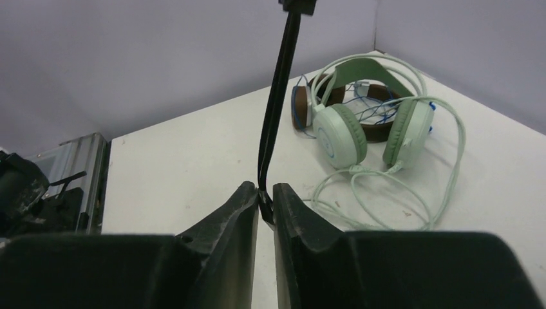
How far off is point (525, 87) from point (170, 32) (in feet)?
2.15

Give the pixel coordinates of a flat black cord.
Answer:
[278, 109]

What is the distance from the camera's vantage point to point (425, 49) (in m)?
0.62

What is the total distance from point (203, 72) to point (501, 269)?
68.5cm

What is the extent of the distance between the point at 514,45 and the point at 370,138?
26.8 cm

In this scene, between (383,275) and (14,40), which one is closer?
(383,275)

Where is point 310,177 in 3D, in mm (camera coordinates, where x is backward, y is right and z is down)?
(-453, 63, 38)

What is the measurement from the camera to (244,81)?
70.9cm

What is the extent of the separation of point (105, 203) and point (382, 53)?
2.411 feet

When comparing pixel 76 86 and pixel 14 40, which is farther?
pixel 76 86

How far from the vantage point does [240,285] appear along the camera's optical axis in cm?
8.7

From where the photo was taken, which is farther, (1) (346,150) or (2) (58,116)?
(2) (58,116)

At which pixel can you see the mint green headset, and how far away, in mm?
(343, 134), 389 mm

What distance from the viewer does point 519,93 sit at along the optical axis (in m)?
0.46

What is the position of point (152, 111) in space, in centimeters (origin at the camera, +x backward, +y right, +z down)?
(-67.1, -28.4, -10.2)

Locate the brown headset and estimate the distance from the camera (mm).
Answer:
[379,134], 476 mm

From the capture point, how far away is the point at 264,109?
24.74 inches

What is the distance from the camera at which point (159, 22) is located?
0.57m

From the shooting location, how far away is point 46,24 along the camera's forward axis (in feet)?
1.66

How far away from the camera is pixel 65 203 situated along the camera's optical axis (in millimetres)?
479
